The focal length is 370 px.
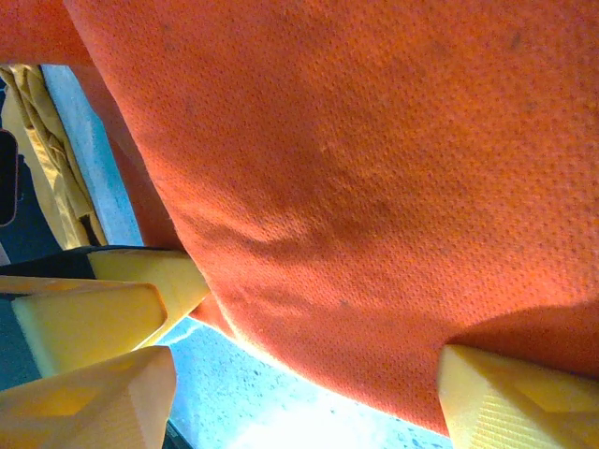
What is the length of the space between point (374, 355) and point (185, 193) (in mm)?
79

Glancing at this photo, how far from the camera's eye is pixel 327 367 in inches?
4.62

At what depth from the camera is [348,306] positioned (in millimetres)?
103

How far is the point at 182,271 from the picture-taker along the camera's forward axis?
0.17 m

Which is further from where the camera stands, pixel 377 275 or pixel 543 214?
pixel 377 275

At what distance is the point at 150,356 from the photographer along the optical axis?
0.08 metres

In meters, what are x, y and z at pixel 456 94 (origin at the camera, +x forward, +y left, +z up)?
(0.069, -0.029, 0.025)

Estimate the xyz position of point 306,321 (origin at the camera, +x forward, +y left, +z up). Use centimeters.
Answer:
(11.6, -0.2, -3.0)

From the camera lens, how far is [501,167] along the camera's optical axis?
0.07 metres

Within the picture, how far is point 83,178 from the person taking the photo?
38.1cm

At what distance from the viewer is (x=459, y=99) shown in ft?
0.23

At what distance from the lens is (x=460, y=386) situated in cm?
8.2

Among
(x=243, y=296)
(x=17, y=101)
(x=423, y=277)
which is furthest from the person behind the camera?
(x=17, y=101)

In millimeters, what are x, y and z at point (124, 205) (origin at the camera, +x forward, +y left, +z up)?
(292, 141, 18)

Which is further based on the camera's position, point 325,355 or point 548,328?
point 325,355

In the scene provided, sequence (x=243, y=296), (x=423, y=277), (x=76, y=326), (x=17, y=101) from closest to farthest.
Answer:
(x=423, y=277)
(x=76, y=326)
(x=243, y=296)
(x=17, y=101)

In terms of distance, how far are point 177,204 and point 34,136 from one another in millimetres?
347

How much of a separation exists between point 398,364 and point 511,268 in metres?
0.04

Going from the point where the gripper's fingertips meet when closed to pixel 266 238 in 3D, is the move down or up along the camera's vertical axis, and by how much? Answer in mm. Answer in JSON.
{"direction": "up", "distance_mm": 31}

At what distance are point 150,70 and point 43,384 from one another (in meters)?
0.09

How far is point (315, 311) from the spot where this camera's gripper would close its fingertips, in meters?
0.02

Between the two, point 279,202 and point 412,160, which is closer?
point 412,160

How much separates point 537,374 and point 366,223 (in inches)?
1.86

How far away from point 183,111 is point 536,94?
0.09m

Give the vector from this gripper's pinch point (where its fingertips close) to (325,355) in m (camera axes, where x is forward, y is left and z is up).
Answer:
(0.024, -0.006, -0.006)

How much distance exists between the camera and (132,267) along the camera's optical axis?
0.17 metres

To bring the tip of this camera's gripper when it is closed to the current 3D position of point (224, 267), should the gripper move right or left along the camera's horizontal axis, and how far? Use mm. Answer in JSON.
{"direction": "left", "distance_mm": 28}
